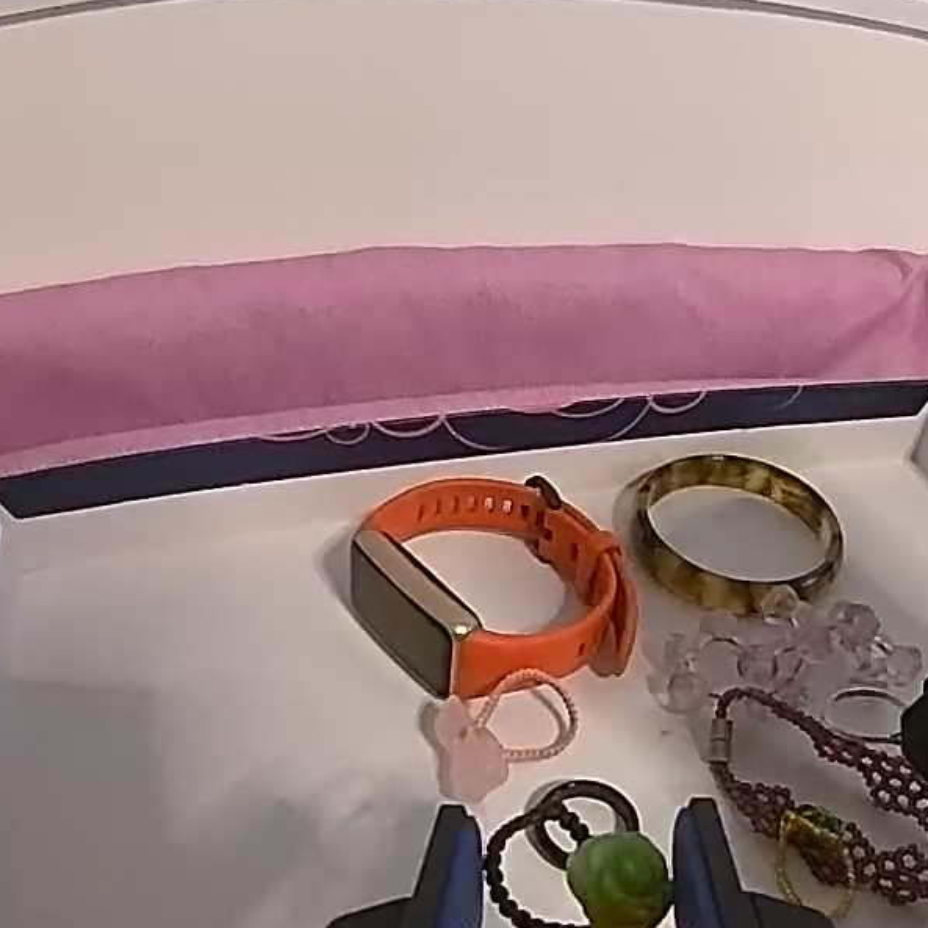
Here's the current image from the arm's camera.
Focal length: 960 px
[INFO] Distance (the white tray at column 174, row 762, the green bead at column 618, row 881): 4.8 inches
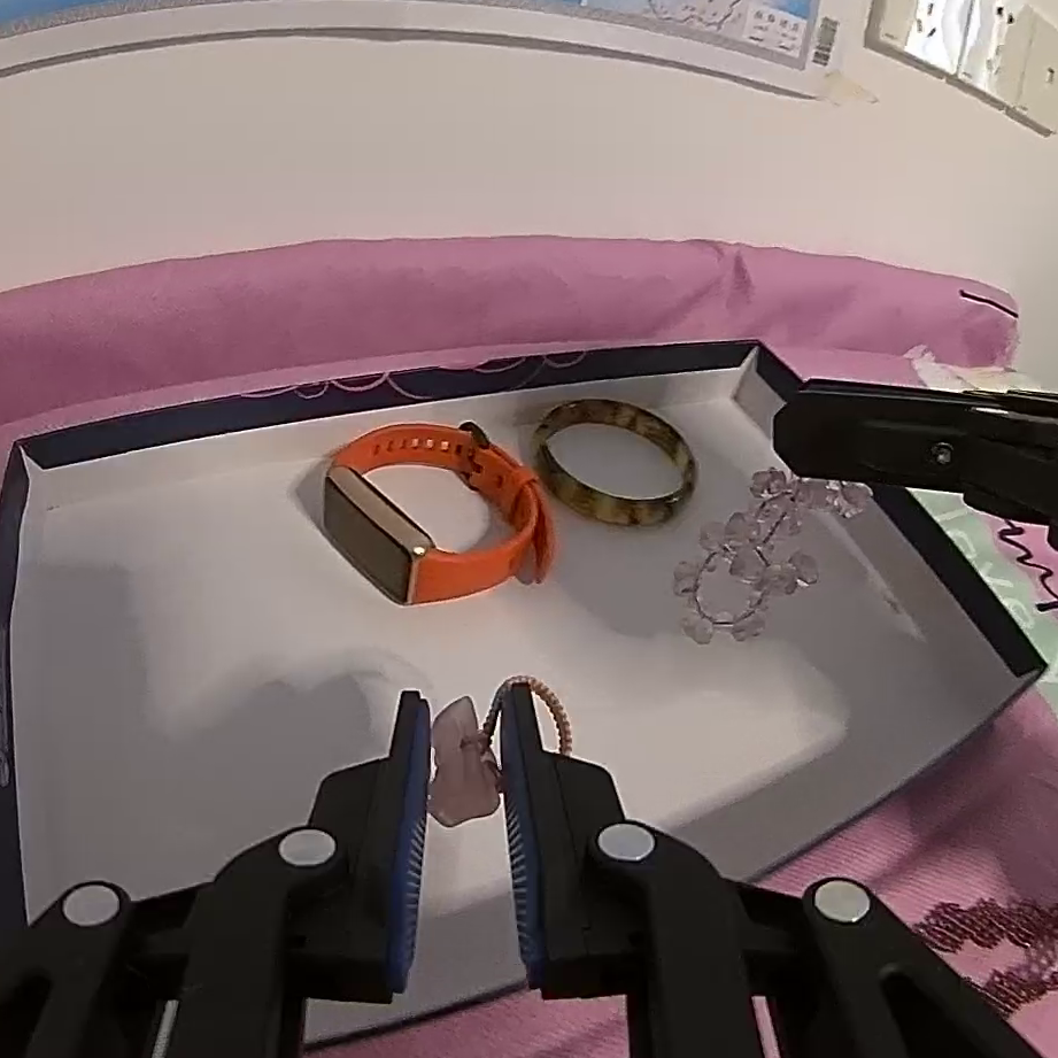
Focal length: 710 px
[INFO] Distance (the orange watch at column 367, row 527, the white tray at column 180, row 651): 2.5 inches
